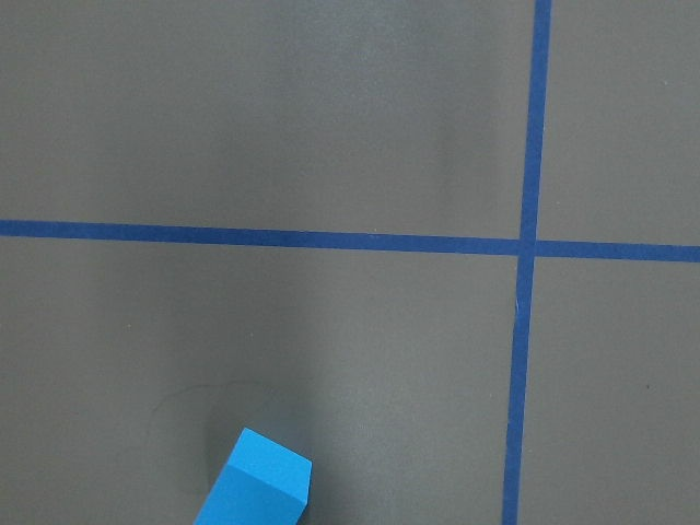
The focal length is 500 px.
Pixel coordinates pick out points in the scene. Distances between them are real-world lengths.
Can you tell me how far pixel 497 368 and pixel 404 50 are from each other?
0.675 feet

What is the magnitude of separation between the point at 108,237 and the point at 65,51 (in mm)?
116

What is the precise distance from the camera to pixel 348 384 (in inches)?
12.60

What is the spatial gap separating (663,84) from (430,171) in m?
0.153

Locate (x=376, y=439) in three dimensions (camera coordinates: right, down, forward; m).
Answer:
(0.017, 0.114, 0.322)

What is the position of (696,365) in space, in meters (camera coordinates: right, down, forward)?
(0.222, 0.067, 0.322)

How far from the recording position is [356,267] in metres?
0.316

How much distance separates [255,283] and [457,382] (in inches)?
5.60

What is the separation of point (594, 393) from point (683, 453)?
0.236ft

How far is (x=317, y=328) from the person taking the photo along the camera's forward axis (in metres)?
0.318

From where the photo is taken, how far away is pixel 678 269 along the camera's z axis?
318mm

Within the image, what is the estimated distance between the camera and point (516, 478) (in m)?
0.325

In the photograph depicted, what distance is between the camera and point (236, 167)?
12.24 inches

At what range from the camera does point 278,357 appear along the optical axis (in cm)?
31.8

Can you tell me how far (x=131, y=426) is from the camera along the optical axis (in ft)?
1.050

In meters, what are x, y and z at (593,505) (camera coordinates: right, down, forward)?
(0.158, 0.159, 0.327)

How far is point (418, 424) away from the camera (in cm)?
32.2

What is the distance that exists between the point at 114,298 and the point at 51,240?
0.052 meters
